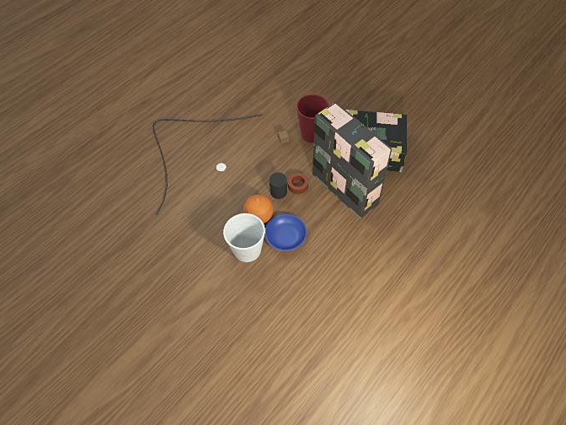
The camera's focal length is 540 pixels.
What depth does the camera see the cup at (245, 236) at (meters)? Return JSON.

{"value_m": 1.23}

distance from camera to pixel (373, 150) (meters)? Return JSON.

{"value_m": 1.09}

Is the camera more than 0.5 metres away from the bowl at (285, 232)? Return JSON.

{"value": true}

Could you check if pixel (192, 69) is closer to the camera than 0.7 metres? Return JSON.

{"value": false}

distance the cup at (245, 236) and pixel (352, 192)
Report lengths in meters. Return JSON.

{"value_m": 0.26}

Hey, which is nearer the camera, pixel (258, 246) or pixel (320, 35)? Return JSON.

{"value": "pixel (258, 246)"}

what is distance between pixel (258, 246) and the bowl at (285, 232)
Report lengths in meters. Return JSON.

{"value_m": 0.11}

What's the distance from my viewpoint to pixel (143, 63) (meters)? Return JSON.

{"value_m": 1.54}

